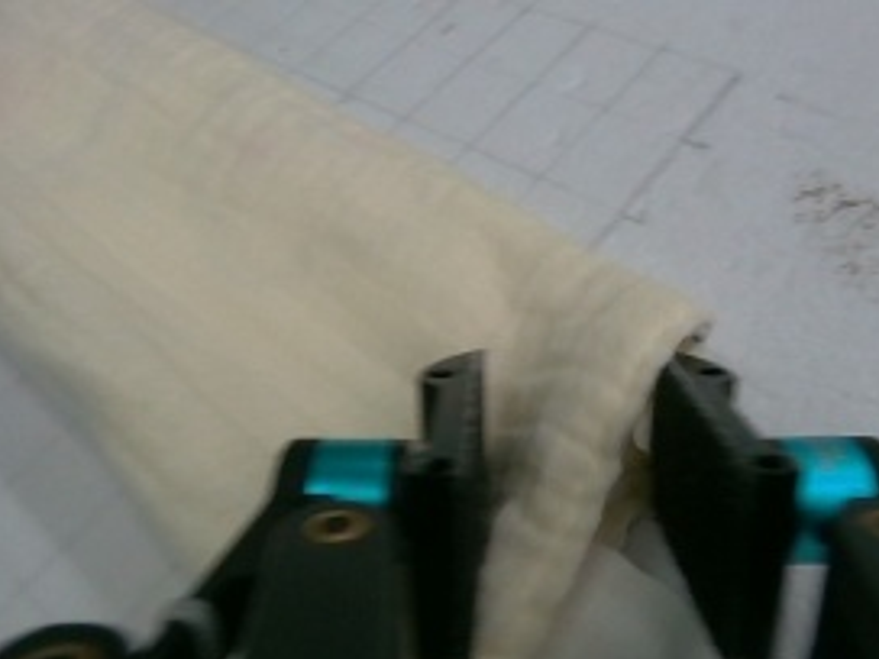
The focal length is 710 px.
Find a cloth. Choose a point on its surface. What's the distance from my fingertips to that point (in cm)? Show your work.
Where the fingertips would meet: pixel (552, 427), depth ≈ 11.2 cm
Cloth: pixel (224, 263), depth ≈ 13.2 cm
Ahead = object depth - fingertip depth = 13.2 - 11.2 = 2.0 cm
Right of the fingertips ≈ -6.0 cm
Down from the fingertips ≈ -3.0 cm
Distance = √(ahead² + right² + down²) = √(2.0² + (-6.0)² + (-3.0)²) = 7.0 cm
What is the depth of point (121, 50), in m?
0.18
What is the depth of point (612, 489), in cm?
9.3
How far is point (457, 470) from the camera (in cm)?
7.0
